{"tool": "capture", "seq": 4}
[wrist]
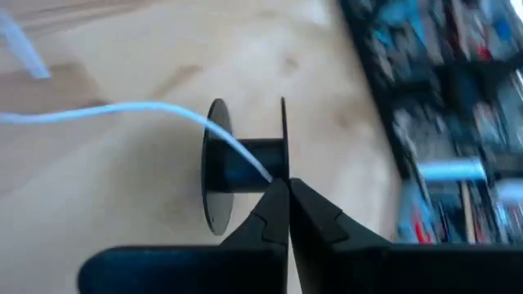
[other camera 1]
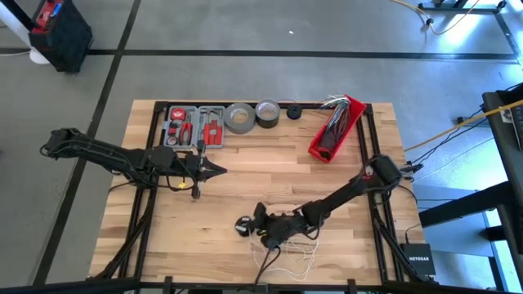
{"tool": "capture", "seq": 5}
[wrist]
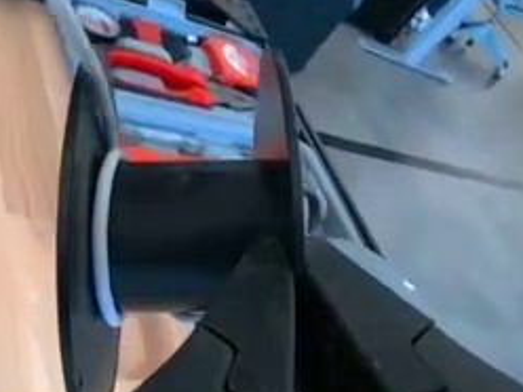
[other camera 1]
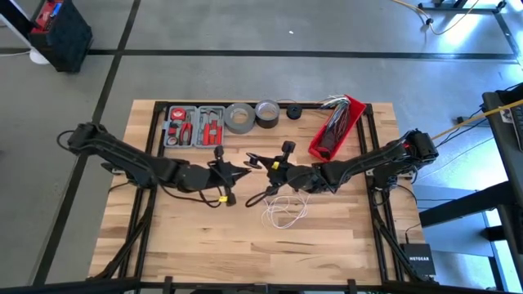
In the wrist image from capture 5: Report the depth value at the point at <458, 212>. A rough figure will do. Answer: 265 cm.
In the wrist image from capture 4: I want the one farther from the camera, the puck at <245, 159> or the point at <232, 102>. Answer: The point at <232, 102> is deeper.
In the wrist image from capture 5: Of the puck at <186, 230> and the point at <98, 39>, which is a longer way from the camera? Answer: The point at <98, 39>.
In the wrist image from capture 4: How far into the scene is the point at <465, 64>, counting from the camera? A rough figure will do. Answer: It's about 38 cm away.
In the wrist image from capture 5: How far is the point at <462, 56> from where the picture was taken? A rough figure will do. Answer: About 404 cm from the camera.
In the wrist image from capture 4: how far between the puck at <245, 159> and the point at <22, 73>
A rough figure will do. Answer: Roughly 10 cm.
